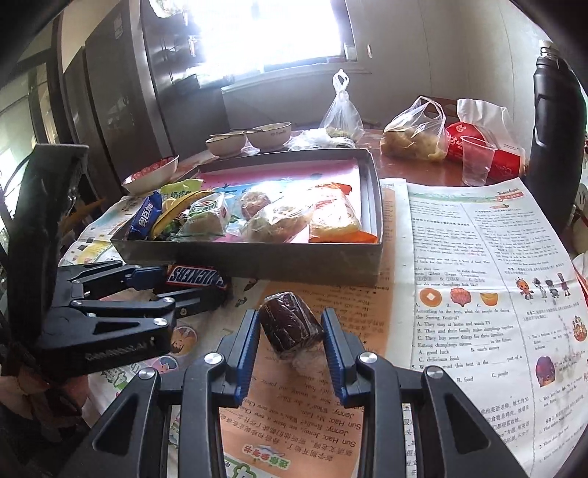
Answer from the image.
In this image, the depth of the spot at pixel (464, 270) is roughly 15 centimeters.
In this image, the depth of the spot at pixel (337, 447) is roughly 8 centimeters.
In this image, the depth of the spot at pixel (135, 366) is roughly 13 centimeters.
In this image, the depth of the spot at pixel (110, 285) is roughly 14 centimeters.
In this image, the depth of the spot at pixel (125, 378) is roughly 12 centimeters.
In this image, the depth of the spot at pixel (261, 217) is roughly 16 centimeters.
The spot at pixel (337, 447) lies at a distance from the spot at pixel (464, 270) of about 17 centimeters.
Measured from the camera, the spot at pixel (289, 407) is 11 centimeters away.
